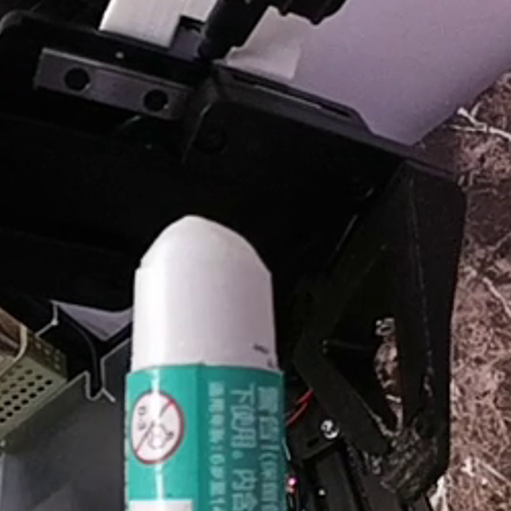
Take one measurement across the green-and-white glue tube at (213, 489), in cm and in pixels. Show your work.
Actual size ≈ 2.1 cm
Edges: (126, 490), (282, 489)
Size in pixels = √((282 − 126)² + (490 − 489)²) = 156 px
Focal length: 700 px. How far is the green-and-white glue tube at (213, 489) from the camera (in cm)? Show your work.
Distance = focal length × actual size ÷ size in pixels = 700 × 2.1 ÷ 156 = 9.4 cm
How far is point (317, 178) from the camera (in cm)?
17.3
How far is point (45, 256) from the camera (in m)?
0.17
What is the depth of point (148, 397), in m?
0.09
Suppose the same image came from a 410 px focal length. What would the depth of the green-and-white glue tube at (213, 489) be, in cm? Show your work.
Distance = focal length × actual size ÷ size in pixels = 410 × 2.1 ÷ 156 = 5.5 cm
